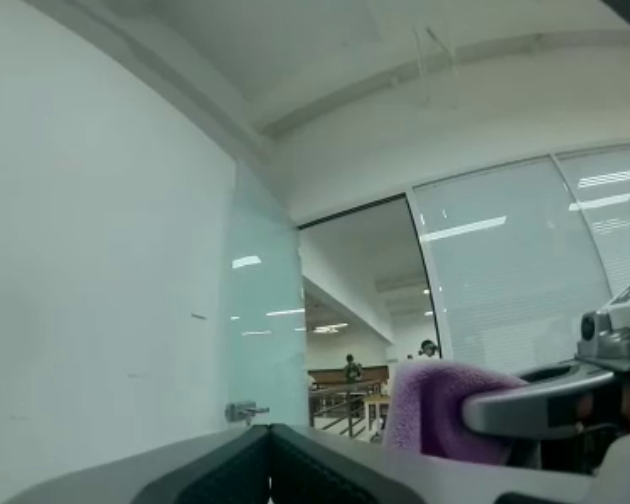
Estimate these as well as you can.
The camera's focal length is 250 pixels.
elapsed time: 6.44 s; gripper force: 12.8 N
- Taking 60 centimetres as the threshold, is the spot at pixel (x=219, y=270) beyond it from the camera?
- yes
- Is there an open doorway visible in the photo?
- Yes, there is.
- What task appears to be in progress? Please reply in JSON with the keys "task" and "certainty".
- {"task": "possibly wiping or handling a soft purple cloth-like item with a gripper", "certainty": "low"}
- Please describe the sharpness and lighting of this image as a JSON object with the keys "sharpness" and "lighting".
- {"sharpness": "somewhat soft", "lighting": "indoor, slightly dim"}
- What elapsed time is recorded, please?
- 6.44 s
